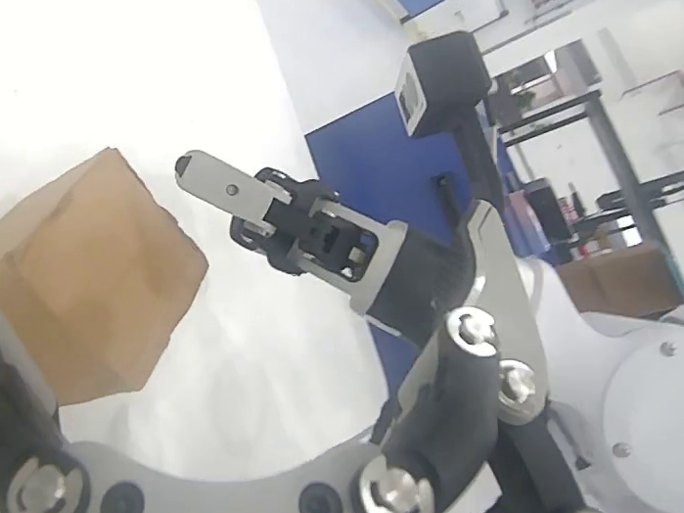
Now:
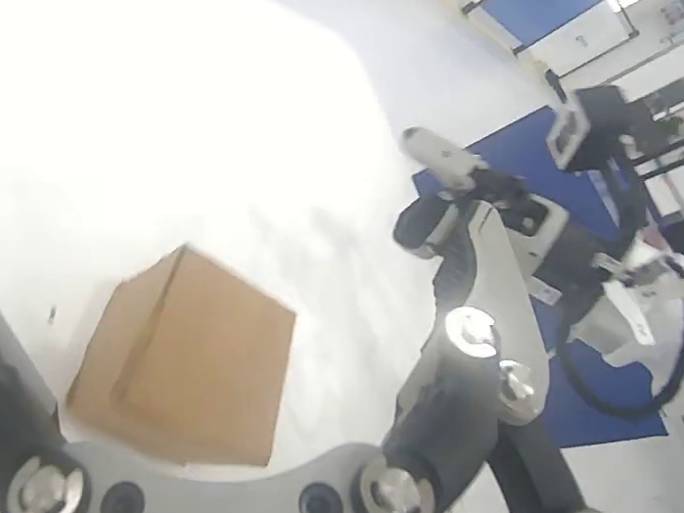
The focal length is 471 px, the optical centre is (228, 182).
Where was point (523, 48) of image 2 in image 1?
[409, 18]
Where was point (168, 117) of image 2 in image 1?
[17, 45]
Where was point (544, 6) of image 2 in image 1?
out of view
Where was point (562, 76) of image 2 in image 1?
hidden
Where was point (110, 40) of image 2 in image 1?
out of view
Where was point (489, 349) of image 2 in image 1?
on the gripper
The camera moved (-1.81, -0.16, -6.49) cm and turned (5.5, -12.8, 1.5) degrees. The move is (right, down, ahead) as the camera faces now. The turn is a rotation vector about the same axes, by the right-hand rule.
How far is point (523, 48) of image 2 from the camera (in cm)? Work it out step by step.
Same point in image 1: (409, 18)
Lens distortion: too large to triangulate
Depth by eye ≈ 471.6 cm
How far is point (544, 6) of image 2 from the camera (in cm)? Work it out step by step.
Same point in image 1: out of view, so can't triangulate
Depth by eye ≈ 426.9 cm
